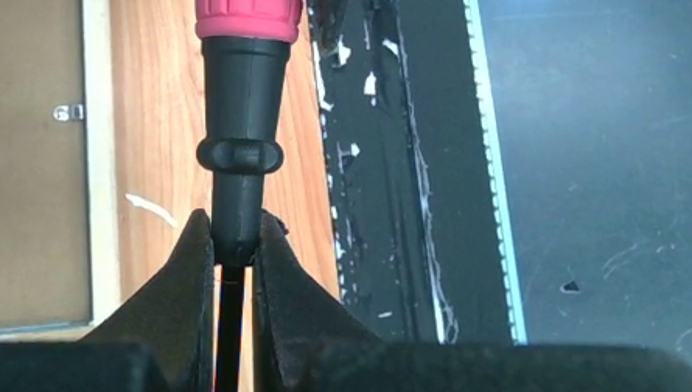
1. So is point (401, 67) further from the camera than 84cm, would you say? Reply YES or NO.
NO.
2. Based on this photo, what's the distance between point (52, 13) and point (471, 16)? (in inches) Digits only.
11.1
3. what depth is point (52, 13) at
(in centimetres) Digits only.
34.7
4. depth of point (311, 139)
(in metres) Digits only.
0.420
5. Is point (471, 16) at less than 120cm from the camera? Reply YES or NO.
YES.
